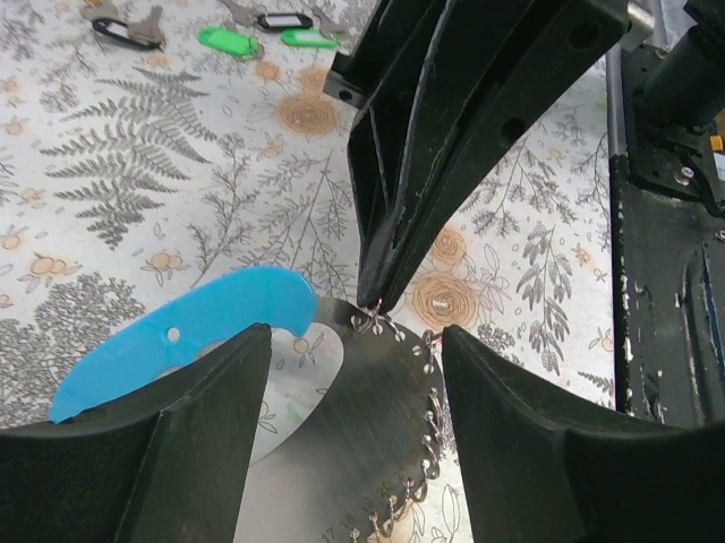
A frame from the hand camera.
- My fingers vs the keys: how far apart, left to right (cm)? Count right as positive.
= -10.5
- Please estimate how far the keys lies ahead of the gripper tips along its pointing axis. I need it in cm.
= 28.3
